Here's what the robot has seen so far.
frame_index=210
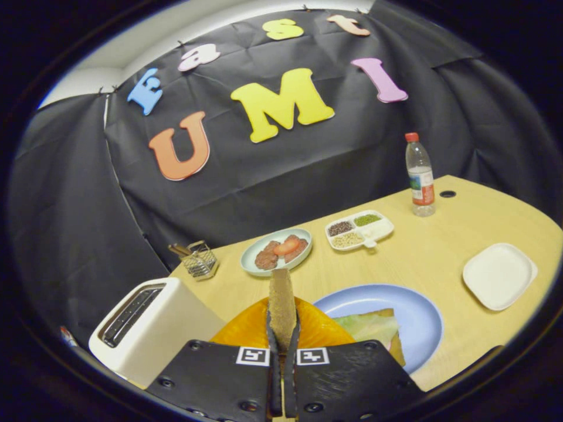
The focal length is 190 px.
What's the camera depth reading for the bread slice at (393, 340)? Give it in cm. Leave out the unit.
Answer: 12.7
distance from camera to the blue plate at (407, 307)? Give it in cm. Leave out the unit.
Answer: 17.2
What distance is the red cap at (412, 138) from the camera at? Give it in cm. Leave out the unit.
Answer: 31.5
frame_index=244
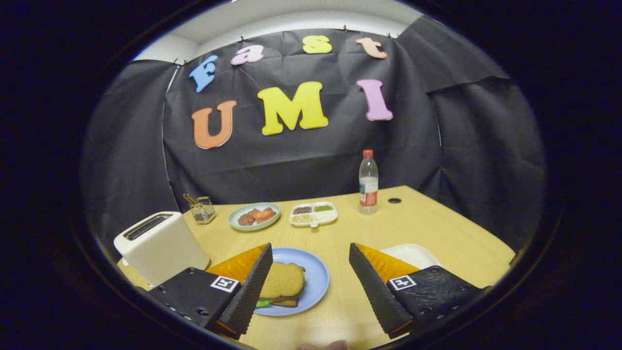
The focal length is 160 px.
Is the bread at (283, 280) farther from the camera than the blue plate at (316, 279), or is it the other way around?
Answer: blue plate
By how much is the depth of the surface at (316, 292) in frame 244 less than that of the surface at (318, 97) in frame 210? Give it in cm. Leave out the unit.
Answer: 43.0
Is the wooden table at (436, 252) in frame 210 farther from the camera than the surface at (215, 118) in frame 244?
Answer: No.
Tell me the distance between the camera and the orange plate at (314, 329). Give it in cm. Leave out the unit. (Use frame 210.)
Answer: 8.4
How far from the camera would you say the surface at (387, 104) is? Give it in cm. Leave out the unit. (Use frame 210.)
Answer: 56.4
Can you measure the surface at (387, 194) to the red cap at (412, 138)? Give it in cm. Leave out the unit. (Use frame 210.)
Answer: 43.1
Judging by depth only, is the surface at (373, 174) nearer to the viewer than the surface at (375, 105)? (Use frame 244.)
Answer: Yes.
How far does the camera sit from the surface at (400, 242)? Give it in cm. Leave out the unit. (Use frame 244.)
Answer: 30.8
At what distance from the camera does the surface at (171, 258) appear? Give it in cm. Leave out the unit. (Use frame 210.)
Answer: 84.8
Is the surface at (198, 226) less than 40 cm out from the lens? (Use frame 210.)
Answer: No.
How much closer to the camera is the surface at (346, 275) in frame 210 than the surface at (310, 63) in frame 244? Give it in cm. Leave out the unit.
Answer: 35.4
